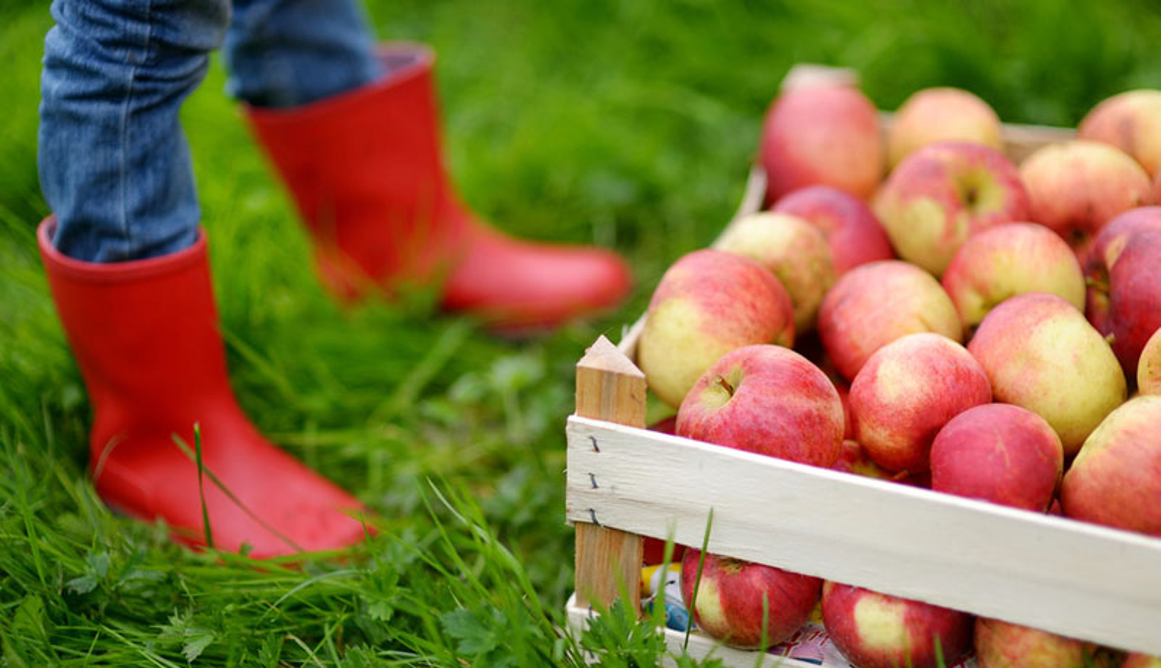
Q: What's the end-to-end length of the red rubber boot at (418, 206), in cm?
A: 26.0 cm
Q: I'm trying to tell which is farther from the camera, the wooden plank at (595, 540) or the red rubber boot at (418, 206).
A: the red rubber boot
